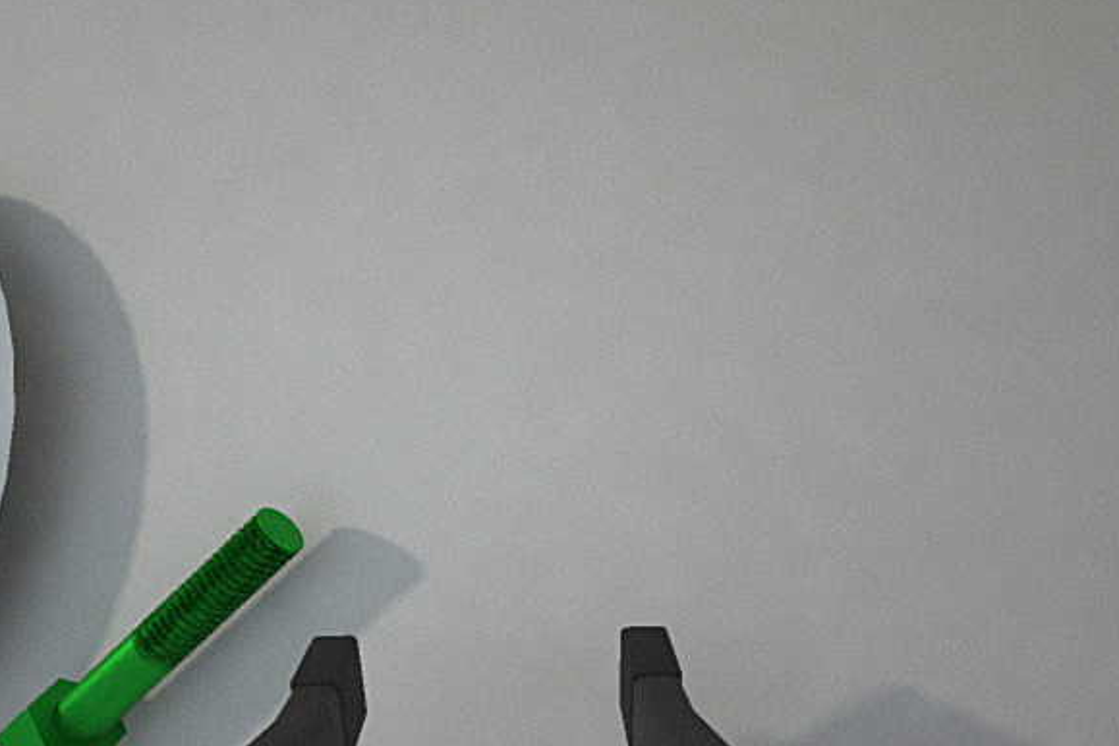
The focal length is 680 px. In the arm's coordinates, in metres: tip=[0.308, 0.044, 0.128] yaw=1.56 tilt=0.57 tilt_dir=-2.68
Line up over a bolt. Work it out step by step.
Bolt: at (142, 659)
Going straight down, the gripper lands at: (531, 654)
Offset right in the image ≈ -0.103 m
Offset up in the image ≈ 0.001 m
Image right, in the arm's axes = (cos(yaw), sin(yaw)) = (cos(1.56), sin(1.56)) = (0.011, 1.000)
Image up, in the arm's axes = (-sin(yaw), cos(yaw)) = (-1.000, 0.011)
Move = offset right · image right + offset up · image up = -0.103 · (0.011, 1.000) + 0.001 · (-1.000, 0.011) = (-0.002, -0.103) m
Goal = tip + move = (0.308, 0.044) + (-0.002, -0.103) = (0.306, -0.059) m
Distance to move = √((-0.002)² + (-0.103)²) = 0.103 m
Lined up before the move (within 0.02 m)? 0.103 ≥ 0.02, so no
